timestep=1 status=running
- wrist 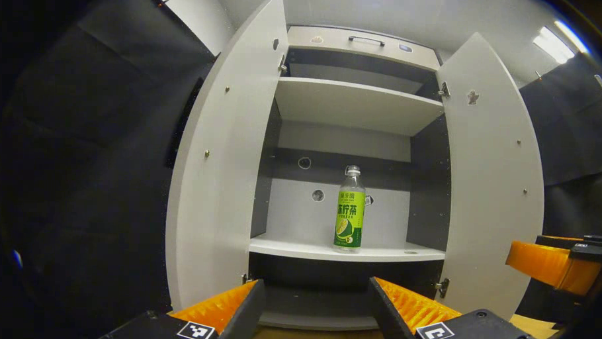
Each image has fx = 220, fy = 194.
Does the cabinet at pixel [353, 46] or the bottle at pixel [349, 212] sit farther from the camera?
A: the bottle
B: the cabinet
B: the cabinet
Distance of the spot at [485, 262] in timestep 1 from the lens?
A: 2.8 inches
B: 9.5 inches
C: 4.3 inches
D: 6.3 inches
B: 9.5 inches
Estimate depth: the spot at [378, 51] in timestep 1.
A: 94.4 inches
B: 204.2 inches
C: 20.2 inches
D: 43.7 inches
C: 20.2 inches
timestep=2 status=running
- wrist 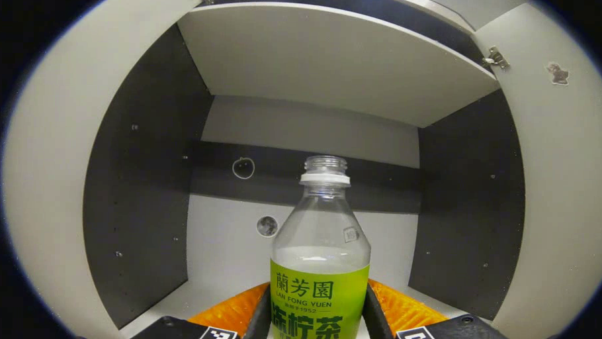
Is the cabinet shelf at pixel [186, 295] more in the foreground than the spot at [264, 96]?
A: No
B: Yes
B: Yes
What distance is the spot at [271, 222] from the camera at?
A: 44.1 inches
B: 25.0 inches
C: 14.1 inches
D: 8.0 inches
C: 14.1 inches
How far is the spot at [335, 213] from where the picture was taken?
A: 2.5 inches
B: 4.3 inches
B: 4.3 inches
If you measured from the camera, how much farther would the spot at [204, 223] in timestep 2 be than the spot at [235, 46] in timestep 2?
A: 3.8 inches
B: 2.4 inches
A: 3.8 inches
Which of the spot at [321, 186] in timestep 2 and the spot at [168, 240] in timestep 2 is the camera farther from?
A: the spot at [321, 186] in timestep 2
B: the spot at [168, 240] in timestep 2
B: the spot at [168, 240] in timestep 2
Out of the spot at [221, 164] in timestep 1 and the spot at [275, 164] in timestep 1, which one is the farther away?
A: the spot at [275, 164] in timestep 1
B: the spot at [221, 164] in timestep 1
A: the spot at [275, 164] in timestep 1
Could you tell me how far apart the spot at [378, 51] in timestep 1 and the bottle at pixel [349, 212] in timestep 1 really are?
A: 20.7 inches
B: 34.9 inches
A: 20.7 inches
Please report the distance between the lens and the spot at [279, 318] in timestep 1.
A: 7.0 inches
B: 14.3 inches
B: 14.3 inches
